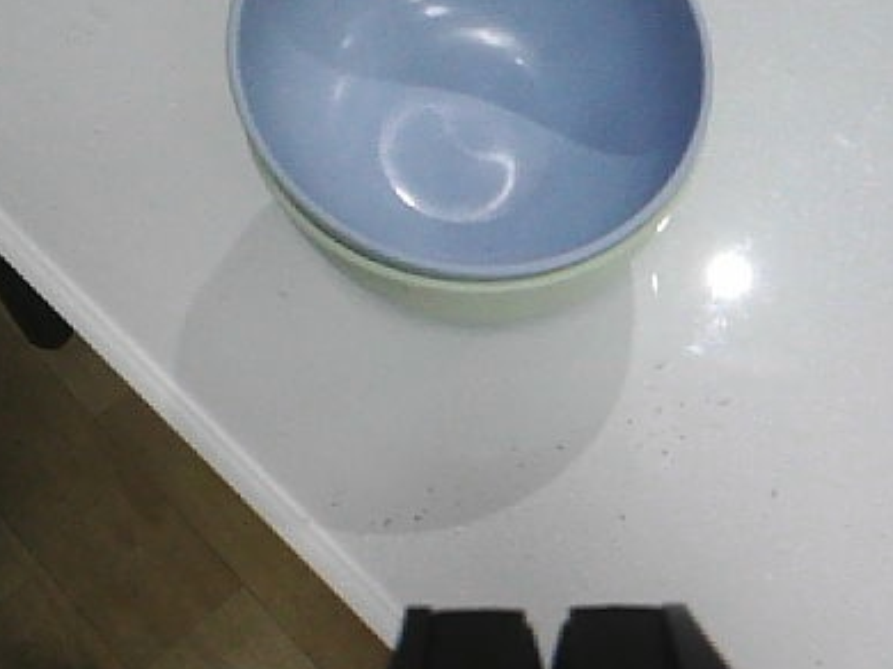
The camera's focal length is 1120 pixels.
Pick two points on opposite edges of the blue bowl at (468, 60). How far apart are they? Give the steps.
Real span ≈ 13.6 cm
Edges: (232, 73), (706, 73)
Span in the image = 706 - 232 = 474 px
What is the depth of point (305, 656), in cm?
110.9
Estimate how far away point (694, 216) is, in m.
0.39
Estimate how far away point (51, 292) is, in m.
0.37
